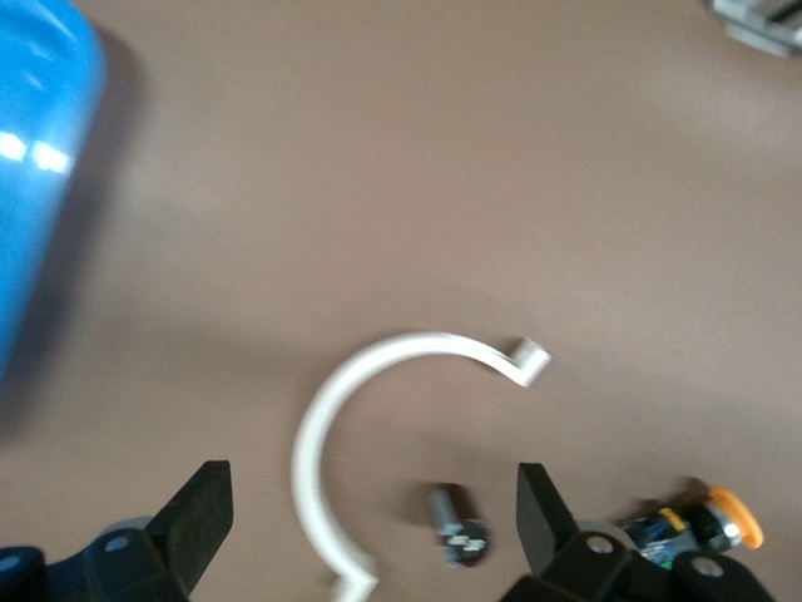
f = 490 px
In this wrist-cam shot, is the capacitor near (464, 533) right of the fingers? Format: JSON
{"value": true}

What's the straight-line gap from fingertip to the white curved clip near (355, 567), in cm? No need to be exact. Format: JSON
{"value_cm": 16}

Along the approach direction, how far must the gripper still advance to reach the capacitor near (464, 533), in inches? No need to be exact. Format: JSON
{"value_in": 4}

